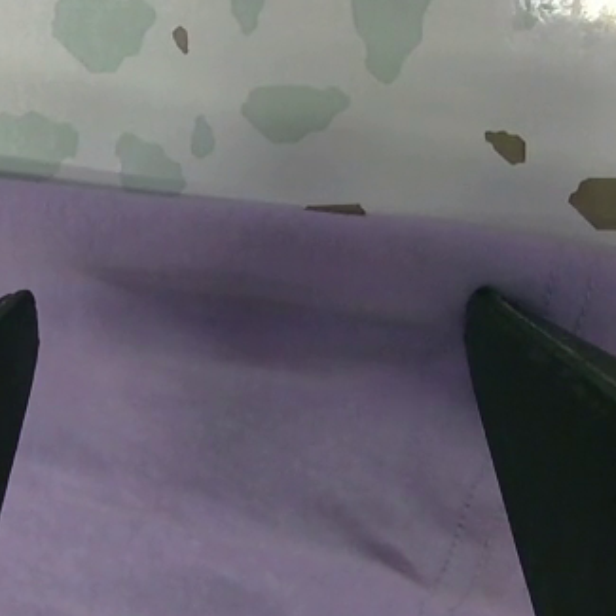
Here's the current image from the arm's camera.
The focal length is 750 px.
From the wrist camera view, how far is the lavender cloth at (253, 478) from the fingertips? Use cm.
5.1 centimetres
